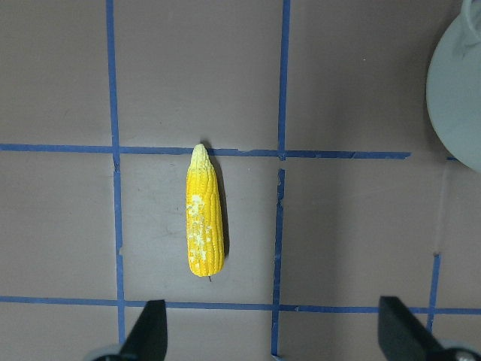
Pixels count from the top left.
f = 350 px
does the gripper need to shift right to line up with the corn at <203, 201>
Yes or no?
No
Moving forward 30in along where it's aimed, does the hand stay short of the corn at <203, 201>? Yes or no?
No
